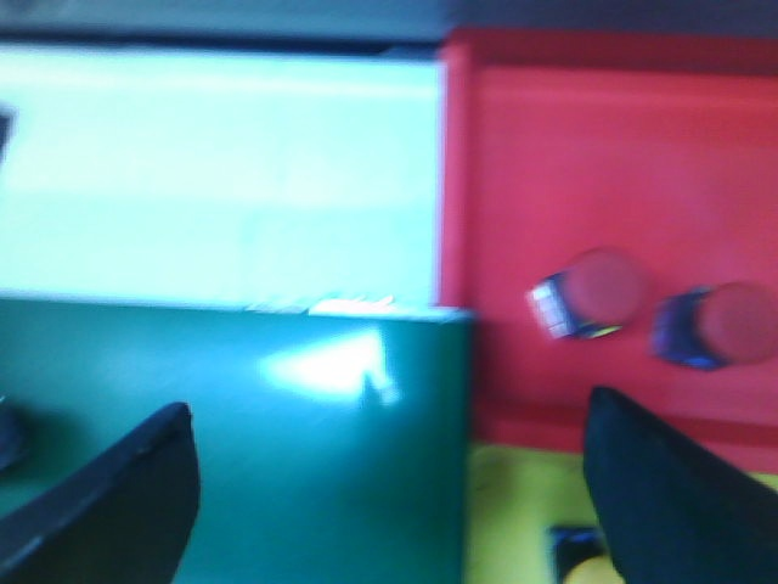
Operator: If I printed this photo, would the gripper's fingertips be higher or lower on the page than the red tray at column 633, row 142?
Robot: lower
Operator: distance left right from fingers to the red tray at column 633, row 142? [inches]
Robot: right 5.8 inches
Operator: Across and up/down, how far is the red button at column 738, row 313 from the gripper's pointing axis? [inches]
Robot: right 6.2 inches, down 1.6 inches
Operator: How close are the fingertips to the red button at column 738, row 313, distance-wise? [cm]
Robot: 22.6 centimeters
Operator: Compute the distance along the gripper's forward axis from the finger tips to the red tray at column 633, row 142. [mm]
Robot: 279 millimeters
